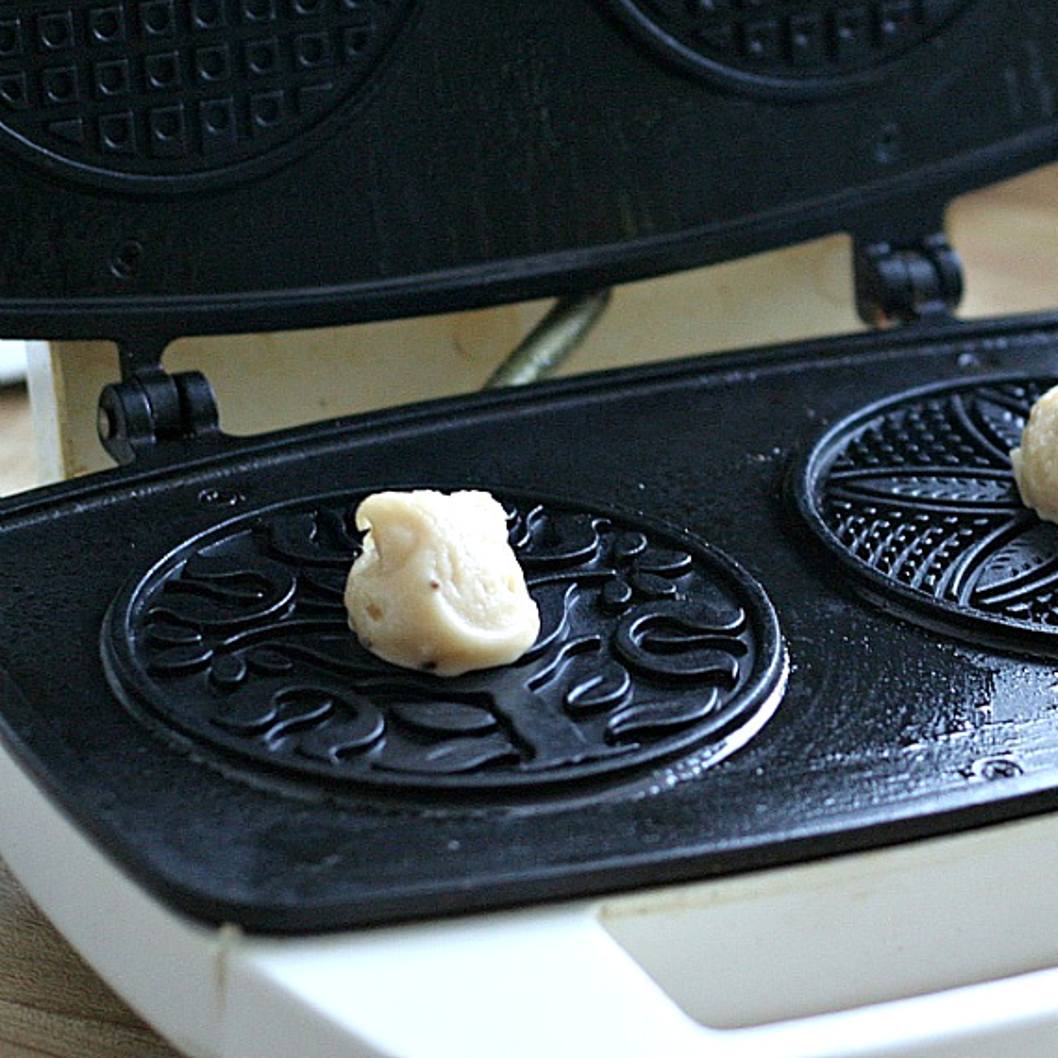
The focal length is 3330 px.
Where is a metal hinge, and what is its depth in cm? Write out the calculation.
Pixel: (157, 412)
Edge pixels: (99, 418), (215, 408)
Apparent span = sqrt((215 - 99)**2 + (418 - 408)**2) = 116 px
Physical span ~ 2.3 cm
Distance = focal length * physical span / apparent span = 3330 * 2.3 / 116 = 66.0 cm
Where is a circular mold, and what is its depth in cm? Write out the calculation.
Pixel: (485, 727)
Edge pixels: (105, 649), (781, 660)
Apparent span = sqrt((781 - 105)**2 + (660 - 649)**2) = 676 px
Physical span ~ 12.0 cm
Distance = focal length * physical span / apparent span = 3330 * 12.0 / 676 = 59.1 cm
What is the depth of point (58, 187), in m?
0.637
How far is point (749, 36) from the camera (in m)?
0.708
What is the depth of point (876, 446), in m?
0.678
